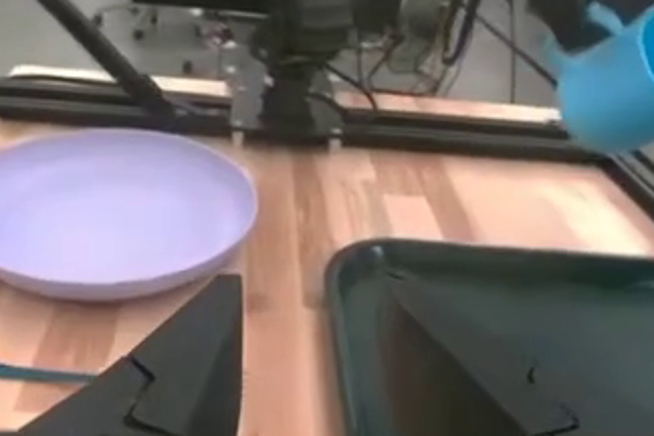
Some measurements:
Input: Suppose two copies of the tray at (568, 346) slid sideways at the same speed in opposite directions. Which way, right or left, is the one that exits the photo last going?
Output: Left.
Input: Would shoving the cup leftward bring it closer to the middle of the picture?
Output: Yes.
